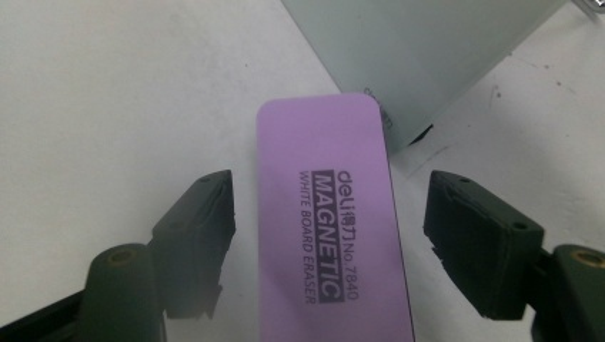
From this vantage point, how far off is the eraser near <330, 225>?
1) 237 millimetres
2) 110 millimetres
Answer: 2
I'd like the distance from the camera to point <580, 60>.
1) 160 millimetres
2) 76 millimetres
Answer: 1
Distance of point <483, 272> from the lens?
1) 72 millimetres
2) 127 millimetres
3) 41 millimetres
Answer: 1
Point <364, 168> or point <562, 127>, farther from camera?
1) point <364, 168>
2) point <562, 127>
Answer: 2
